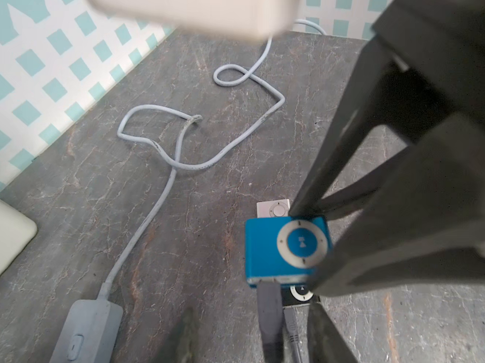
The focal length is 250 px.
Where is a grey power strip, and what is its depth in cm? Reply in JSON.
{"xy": [82, 352], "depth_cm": 22.2}
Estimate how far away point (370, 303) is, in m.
0.23
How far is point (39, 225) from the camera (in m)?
0.34
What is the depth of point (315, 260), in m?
0.11
